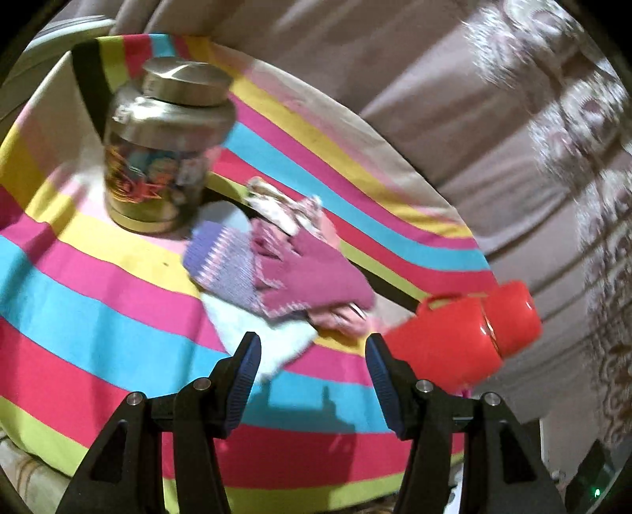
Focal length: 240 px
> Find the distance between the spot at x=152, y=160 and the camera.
15.7 centimetres or so.
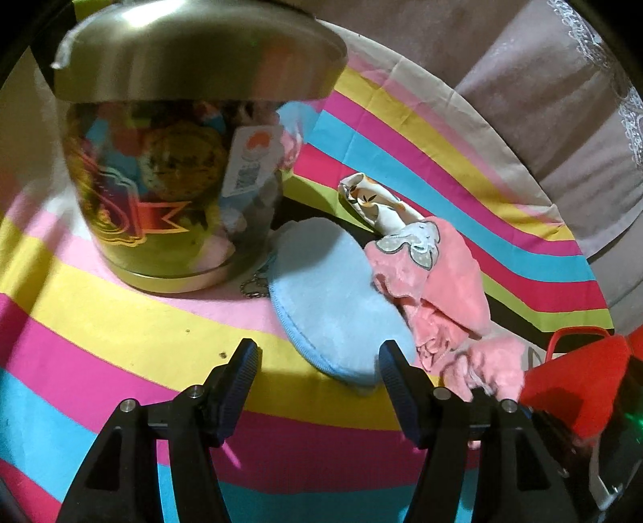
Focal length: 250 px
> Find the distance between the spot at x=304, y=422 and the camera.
12.1 centimetres or so.
